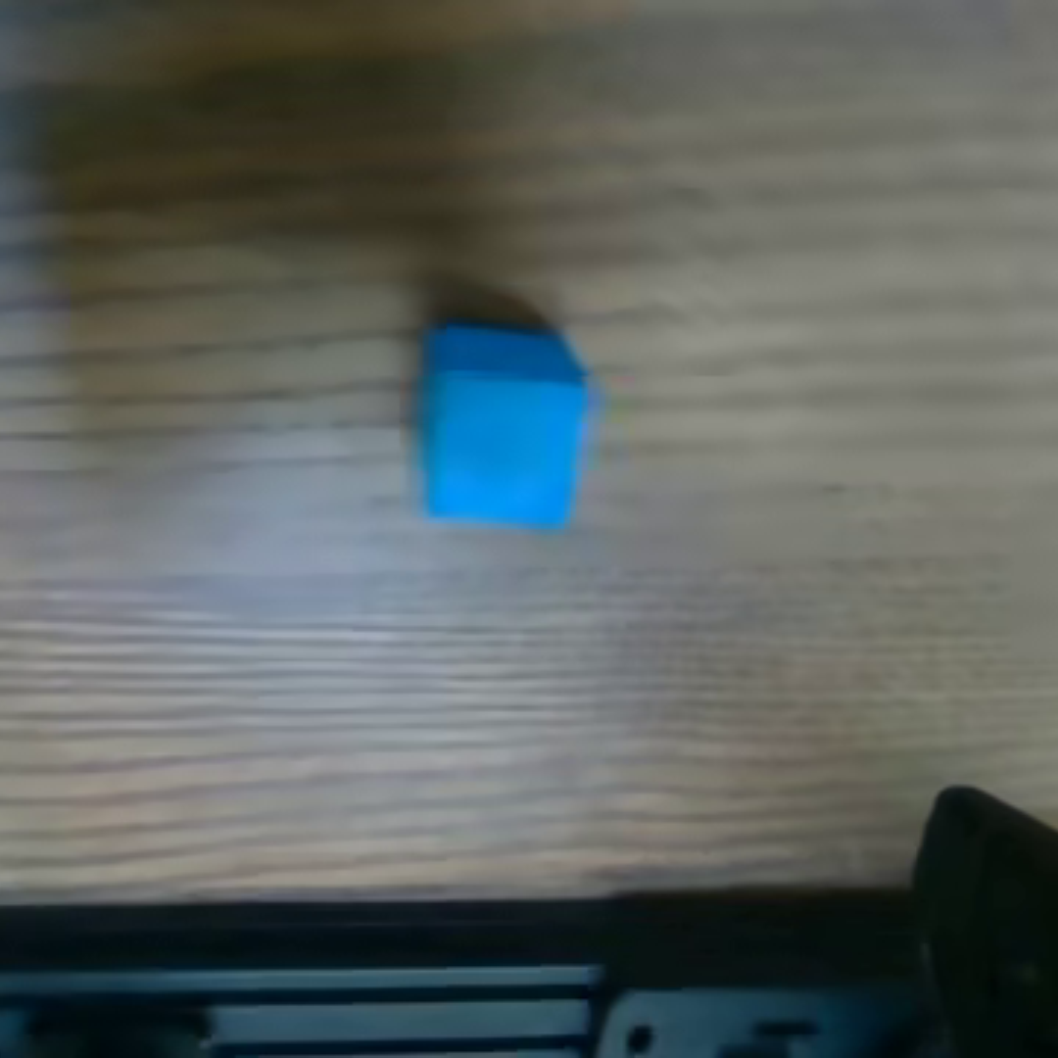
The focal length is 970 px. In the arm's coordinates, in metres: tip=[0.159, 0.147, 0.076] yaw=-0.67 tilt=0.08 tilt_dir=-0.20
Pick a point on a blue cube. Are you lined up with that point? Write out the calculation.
Blue cube: pixel (501, 377)
Going straight down, the gripper lands at: (417, 481)
Offset right in the image: about 0.012 m
Offset up in the image: about 0.028 m
Image right, in the arm's axes = (cos(yaw), sin(yaw)) = (cos(-0.67), sin(-0.67)) = (0.784, -0.621)
Image up, in the arm's axes = (-sin(yaw), cos(yaw)) = (0.621, 0.784)
Move = offset right * image right + offset up * image up = 0.012 * (0.784, -0.621) + 0.028 * (0.621, 0.784) = (0.027, 0.015) m
Target = tip + move = (0.159, 0.147) + (0.027, 0.015) = (0.186, 0.162) m
Distance to move = sqrt(0.027^2 + 0.015^2) = 0.031 m
Lined up (within 0.02 m)? 0.031 >= 0.02, so no
